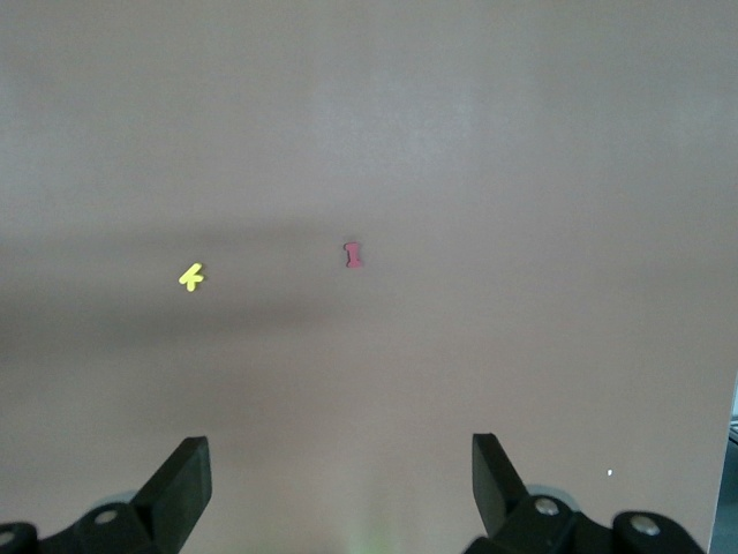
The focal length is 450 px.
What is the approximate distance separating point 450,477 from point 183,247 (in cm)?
50.0

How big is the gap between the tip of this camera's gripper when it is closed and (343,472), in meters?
0.534

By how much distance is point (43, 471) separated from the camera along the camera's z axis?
23.83 inches

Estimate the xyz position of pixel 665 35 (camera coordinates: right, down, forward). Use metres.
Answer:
(0.365, -0.302, 0.549)

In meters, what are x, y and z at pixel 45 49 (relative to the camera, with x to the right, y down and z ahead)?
(-0.362, -0.255, 0.491)

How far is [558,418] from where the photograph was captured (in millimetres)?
661

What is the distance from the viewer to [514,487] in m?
0.114

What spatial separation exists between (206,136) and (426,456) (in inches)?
20.71

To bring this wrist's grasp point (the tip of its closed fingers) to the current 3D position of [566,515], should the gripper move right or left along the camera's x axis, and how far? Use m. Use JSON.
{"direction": "right", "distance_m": 0.055}

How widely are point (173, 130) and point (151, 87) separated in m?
0.052

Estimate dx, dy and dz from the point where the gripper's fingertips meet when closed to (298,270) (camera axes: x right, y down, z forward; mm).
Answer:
(-83, -70, 410)

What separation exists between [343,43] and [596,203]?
383 mm

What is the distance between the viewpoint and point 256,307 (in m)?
0.580

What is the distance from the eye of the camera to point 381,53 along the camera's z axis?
52.4cm

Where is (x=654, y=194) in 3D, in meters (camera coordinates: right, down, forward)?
(0.381, -0.114, 0.595)

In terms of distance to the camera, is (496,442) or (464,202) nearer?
(496,442)

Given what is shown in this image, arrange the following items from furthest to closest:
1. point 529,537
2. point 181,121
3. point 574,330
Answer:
point 574,330 → point 181,121 → point 529,537

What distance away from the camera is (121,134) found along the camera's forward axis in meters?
0.518

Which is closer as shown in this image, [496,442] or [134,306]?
[496,442]

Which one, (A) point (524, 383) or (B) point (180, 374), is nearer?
(B) point (180, 374)

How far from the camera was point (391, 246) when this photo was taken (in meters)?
0.578

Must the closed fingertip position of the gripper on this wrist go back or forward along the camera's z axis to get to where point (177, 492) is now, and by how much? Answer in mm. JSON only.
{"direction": "back", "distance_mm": 40}

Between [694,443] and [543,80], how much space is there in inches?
23.75

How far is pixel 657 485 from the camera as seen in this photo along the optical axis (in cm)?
70.7

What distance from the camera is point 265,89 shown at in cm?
52.1

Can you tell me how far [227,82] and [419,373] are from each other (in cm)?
44.2

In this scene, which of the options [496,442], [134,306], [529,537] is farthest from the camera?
[134,306]
